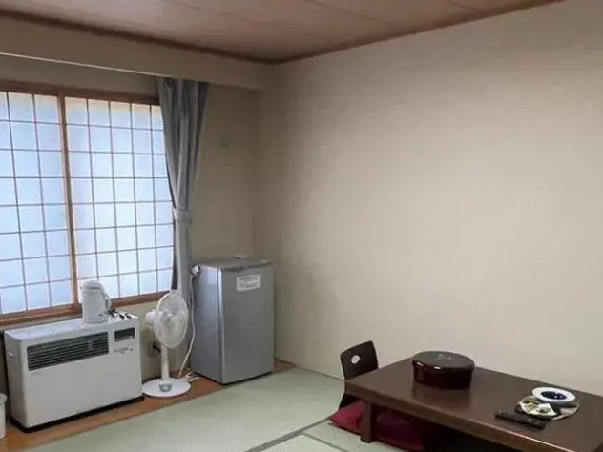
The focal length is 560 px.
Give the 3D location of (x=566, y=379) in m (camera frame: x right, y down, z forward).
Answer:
(1.50, 0.91, 3.33)

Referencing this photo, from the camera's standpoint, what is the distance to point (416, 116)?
157 inches

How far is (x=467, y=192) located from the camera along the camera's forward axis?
3.74 meters

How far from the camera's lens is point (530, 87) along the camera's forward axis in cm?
346

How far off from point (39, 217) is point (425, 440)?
2.90 m

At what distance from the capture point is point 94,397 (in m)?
3.64

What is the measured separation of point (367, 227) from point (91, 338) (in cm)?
215

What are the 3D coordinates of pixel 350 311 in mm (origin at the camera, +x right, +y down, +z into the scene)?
(361, 704, 4456)

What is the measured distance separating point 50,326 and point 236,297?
1.41 metres

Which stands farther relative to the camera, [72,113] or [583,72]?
[72,113]

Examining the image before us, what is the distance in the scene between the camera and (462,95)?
3748 millimetres

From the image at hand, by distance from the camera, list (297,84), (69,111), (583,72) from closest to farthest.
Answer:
(583,72) < (69,111) < (297,84)

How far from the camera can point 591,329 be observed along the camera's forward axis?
3237 mm

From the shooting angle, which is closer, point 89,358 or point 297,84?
point 89,358

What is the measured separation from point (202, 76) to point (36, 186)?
146cm

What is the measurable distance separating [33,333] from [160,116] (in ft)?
6.41

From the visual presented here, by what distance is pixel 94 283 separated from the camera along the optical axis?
3.78m

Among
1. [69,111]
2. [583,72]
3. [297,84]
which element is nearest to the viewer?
[583,72]

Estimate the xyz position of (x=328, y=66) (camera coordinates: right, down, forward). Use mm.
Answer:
(167, -1162, 4549)

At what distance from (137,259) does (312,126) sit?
175cm

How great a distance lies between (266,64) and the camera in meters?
4.91

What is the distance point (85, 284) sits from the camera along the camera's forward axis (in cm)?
379

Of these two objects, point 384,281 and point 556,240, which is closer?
point 556,240
